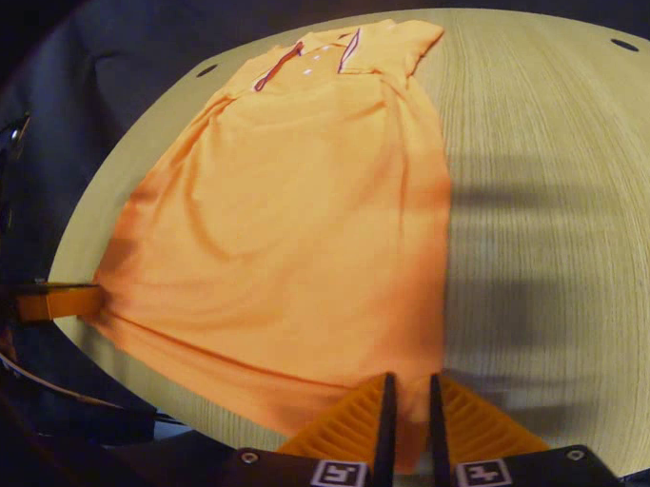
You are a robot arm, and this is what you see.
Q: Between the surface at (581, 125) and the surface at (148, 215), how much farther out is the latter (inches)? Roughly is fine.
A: 4
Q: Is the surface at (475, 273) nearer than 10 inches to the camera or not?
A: Yep
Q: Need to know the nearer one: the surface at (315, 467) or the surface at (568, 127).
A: surface at (315, 467)
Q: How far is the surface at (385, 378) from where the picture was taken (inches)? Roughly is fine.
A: 5
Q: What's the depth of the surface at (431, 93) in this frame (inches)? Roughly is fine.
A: 9
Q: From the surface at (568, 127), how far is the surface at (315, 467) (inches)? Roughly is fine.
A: 10
